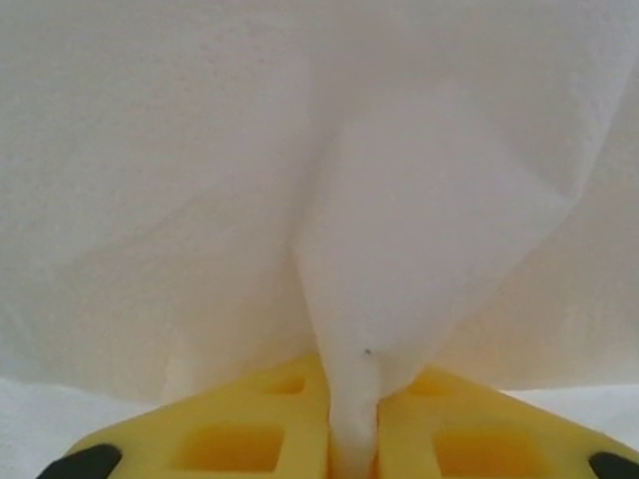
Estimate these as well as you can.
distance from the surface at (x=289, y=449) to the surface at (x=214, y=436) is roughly 1.1 cm
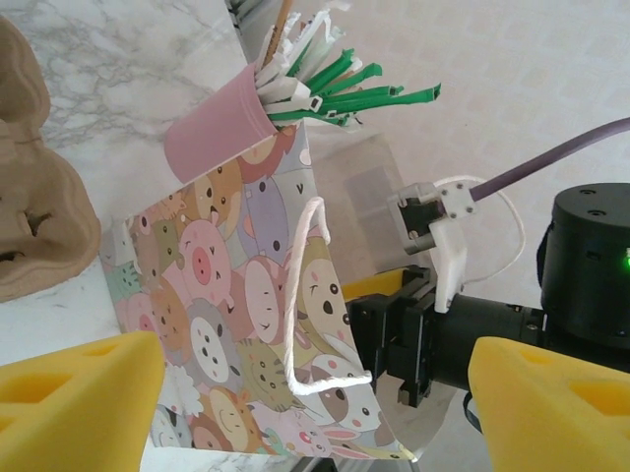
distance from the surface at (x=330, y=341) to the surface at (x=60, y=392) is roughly 15.6 cm
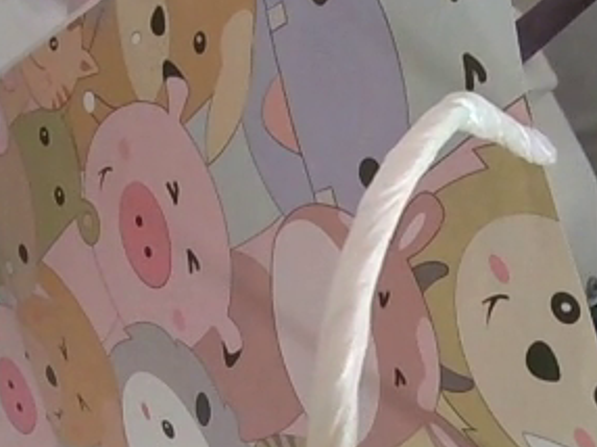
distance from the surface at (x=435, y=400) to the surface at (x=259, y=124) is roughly 5.9 cm
